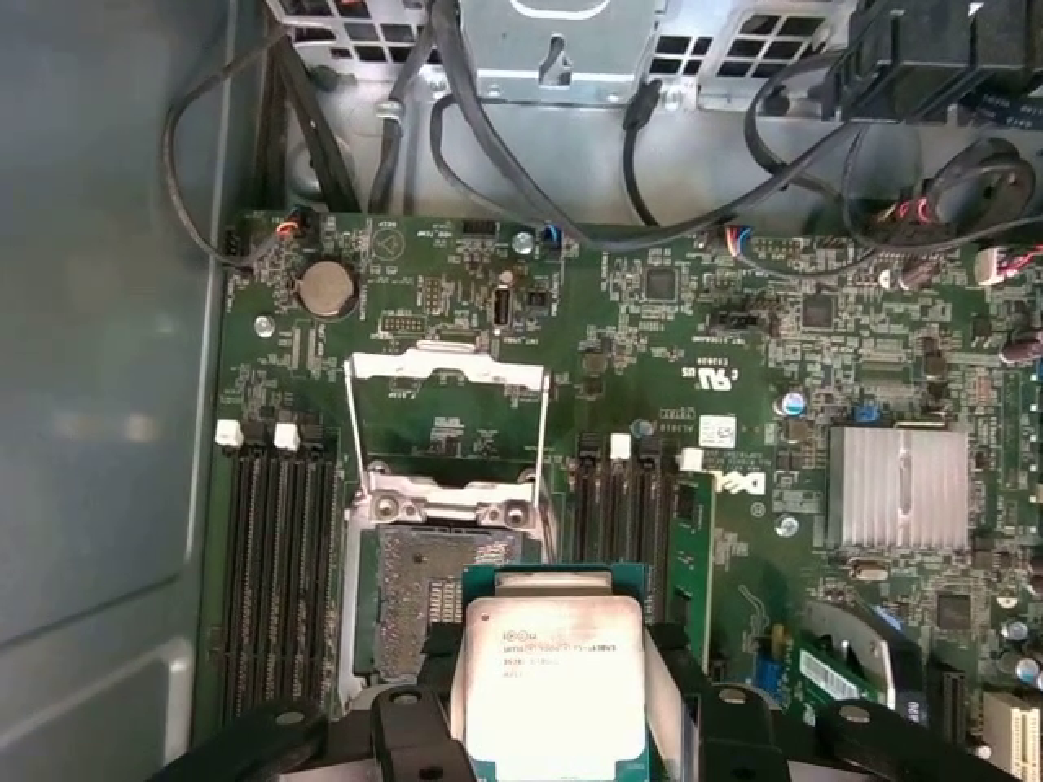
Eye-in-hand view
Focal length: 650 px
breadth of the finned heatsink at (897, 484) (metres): 0.046
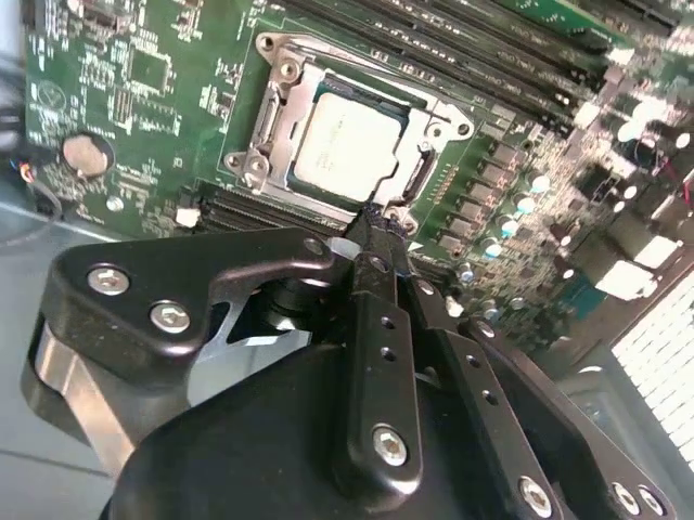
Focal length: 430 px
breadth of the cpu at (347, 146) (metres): 0.042
